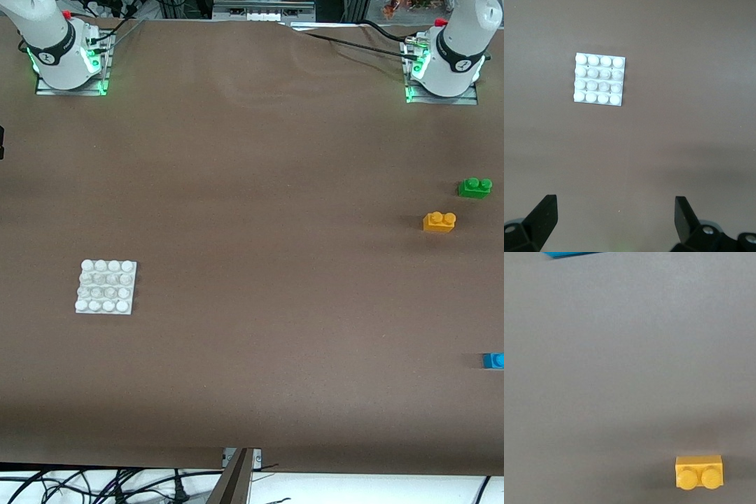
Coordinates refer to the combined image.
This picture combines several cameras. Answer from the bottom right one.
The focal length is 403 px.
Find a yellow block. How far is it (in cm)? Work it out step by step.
Pixel: (699, 471)
Opposite edges: (675, 473), (723, 473)
Span in pixels = 723 - 675 = 48 px
Real span ~ 6.3 cm
Depth = focal length * real span / span in pixels = 403 * 6.3 / 48 = 52.9 cm
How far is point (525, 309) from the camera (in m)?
0.553
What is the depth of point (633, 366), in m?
0.556
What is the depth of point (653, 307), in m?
0.545
